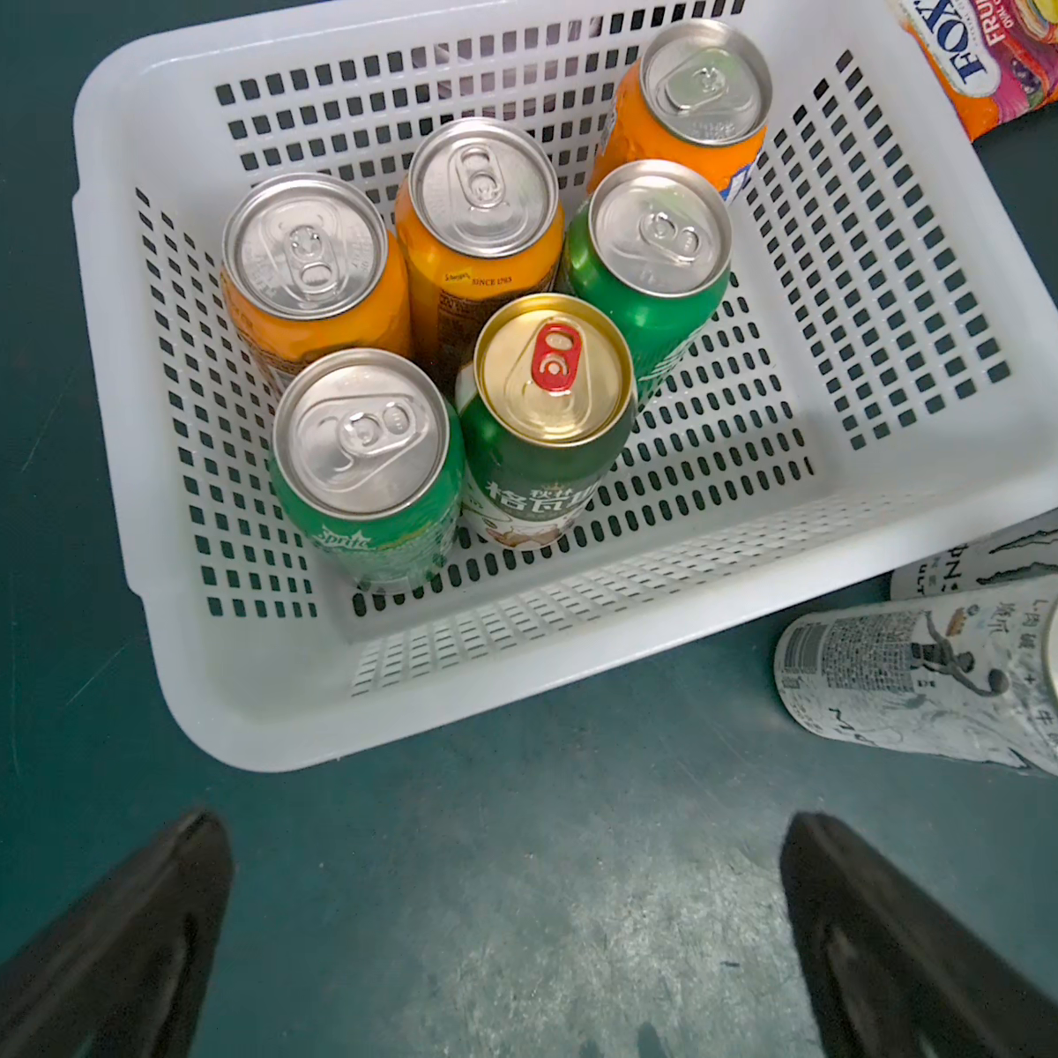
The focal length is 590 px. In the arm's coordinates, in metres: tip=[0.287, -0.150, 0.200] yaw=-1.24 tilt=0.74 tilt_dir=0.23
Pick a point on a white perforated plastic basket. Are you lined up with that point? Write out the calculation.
White perforated plastic basket: at (494, 677)
Going straight down, the gripper lands at: (472, 740)
Error right in the image ≈ 0.004 m
Error up in the image ≈ 0.026 m
Image right, in the arm's axes = (cos(yaw), sin(yaw)) = (cos(-1.24), sin(-1.24)) = (0.325, -0.946)
Image up, in the arm's axes = (-sin(yaw), cos(yaw)) = (0.946, 0.325)
Move = error right × image right + error up × image up = 0.004 × (0.325, -0.946) + 0.026 × (0.946, 0.325) = (0.026, 0.005) m
Goal = tip + move = (0.287, -0.150) + (0.026, 0.005) = (0.313, -0.145) m
Distance to move = √(0.026² + 0.005²) = 0.026 m
Lined up (within 0.02 m)? 0.026 ≥ 0.02, so no
